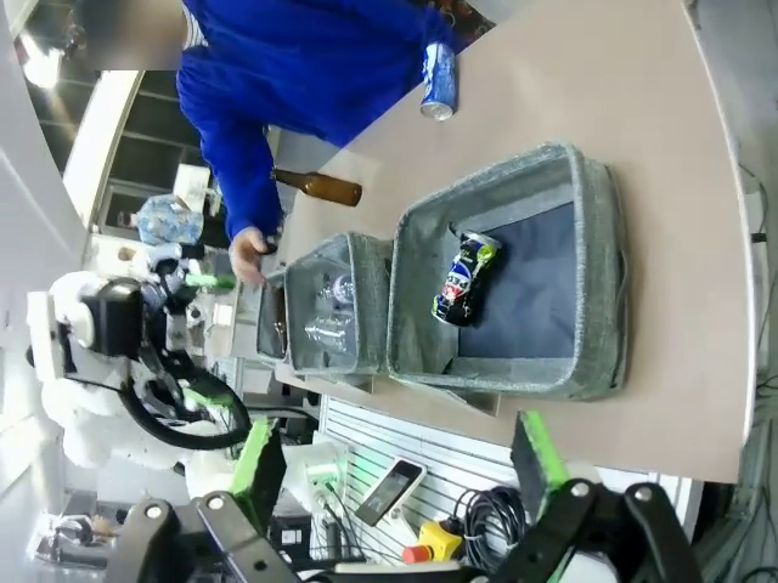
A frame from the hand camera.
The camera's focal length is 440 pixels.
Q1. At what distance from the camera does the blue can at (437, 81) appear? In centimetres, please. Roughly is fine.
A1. 62

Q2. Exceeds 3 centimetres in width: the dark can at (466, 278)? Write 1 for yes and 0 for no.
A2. 1

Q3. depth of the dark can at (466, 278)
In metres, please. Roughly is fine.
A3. 0.50

